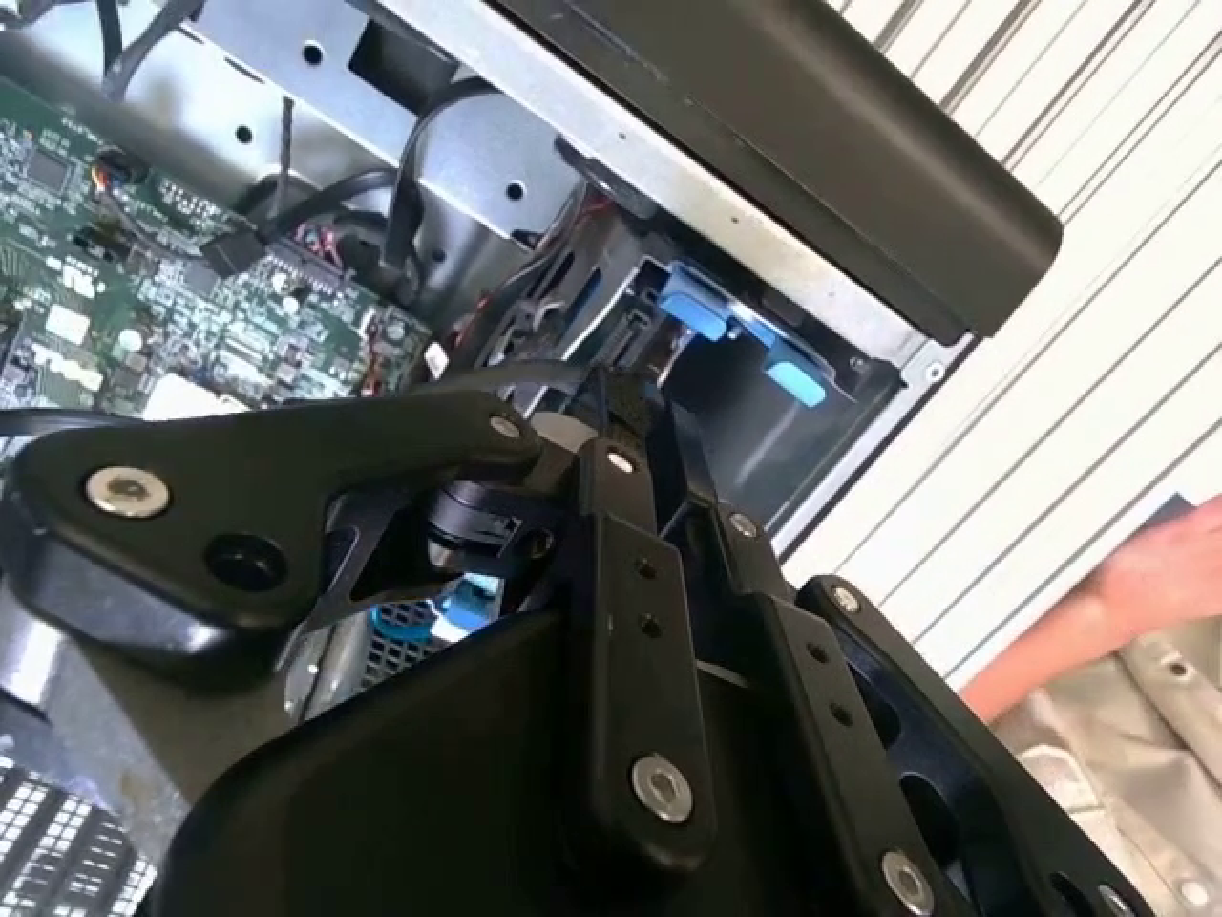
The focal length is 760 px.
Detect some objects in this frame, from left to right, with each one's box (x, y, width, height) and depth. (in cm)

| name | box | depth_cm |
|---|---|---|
| green circuit board | [0, 80, 428, 338] | 29.3 |
| black cable | [258, 166, 137, 77] | 27.6 |
| black cable | [380, 78, 118, 191] | 21.4 |
| blue plastic latch | [432, 575, 68, 67] | 19.9 |
| blue plastic latch | [659, 264, 70, 78] | 17.1 |
| blue plastic latch | [766, 342, 61, 65] | 18.0 |

